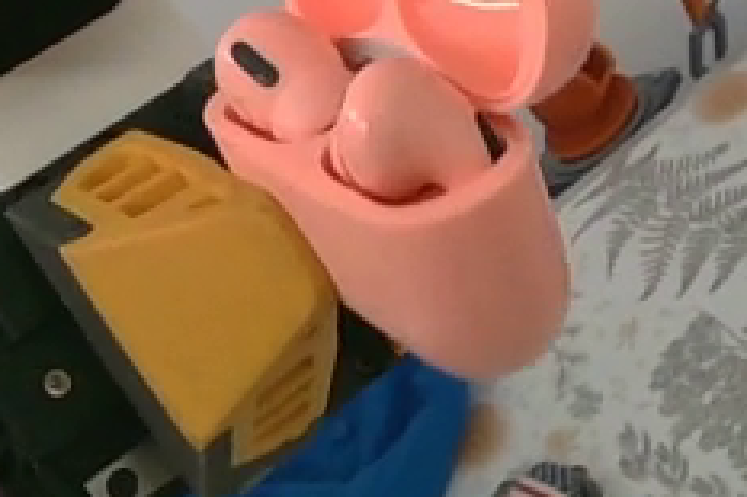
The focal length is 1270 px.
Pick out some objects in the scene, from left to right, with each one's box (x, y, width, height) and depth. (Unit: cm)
1. pink earbud: [215, 10, 138, 131]; 16.0 cm
2. pink earbud: [330, 58, 167, 144]; 13.5 cm

